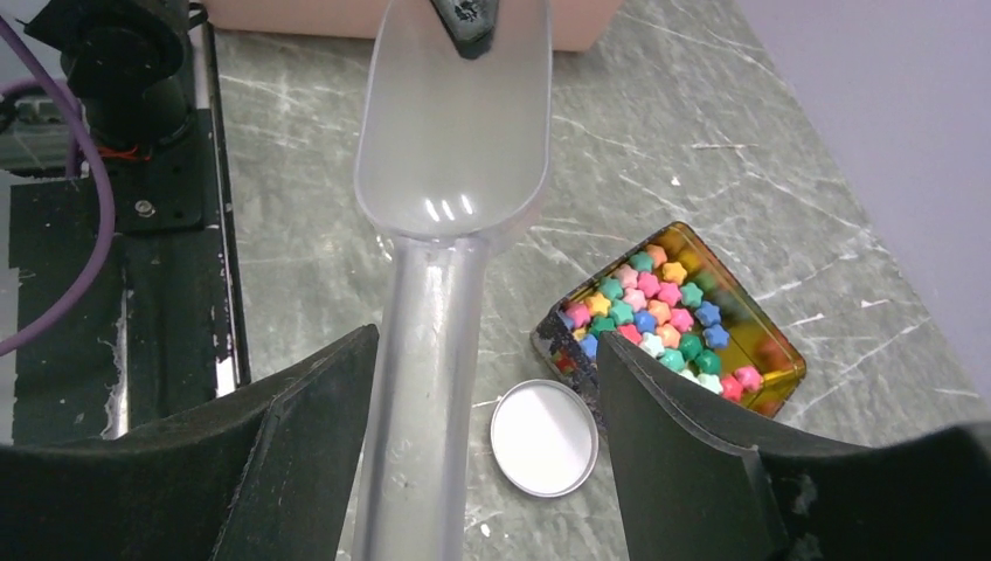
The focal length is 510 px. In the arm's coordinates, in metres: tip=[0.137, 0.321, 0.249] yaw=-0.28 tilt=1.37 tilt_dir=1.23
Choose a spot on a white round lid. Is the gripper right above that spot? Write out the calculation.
White round lid: at (545, 433)
Spot straight below the gripper: (404, 460)
Offset right in the image ≈ 0.104 m
Offset up in the image ≈ 0.024 m
Image right, in the arm's axes = (cos(yaw), sin(yaw)) = (cos(-0.28), sin(-0.28)) = (0.961, -0.276)
Image up, in the arm's axes = (-sin(yaw), cos(yaw)) = (0.276, 0.961)
Move = offset right · image right + offset up · image up = 0.104 · (0.961, -0.276) + 0.024 · (0.276, 0.961) = (0.107, -0.006) m
Target = tip + move = (0.137, 0.321) + (0.107, -0.006) = (0.244, 0.315) m
Length of the move = √(0.107² + (-0.006)²) = 0.107 m
Lined up (within 0.02 m)? 0.107 ≥ 0.02, so no
